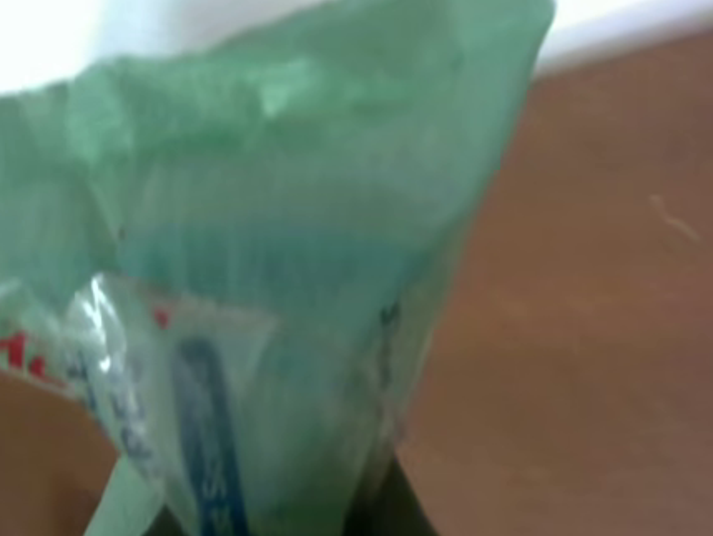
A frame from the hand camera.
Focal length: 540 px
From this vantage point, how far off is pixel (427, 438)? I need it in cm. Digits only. 27.9
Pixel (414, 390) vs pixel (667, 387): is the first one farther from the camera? Yes.
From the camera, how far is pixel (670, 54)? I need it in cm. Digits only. 27.5
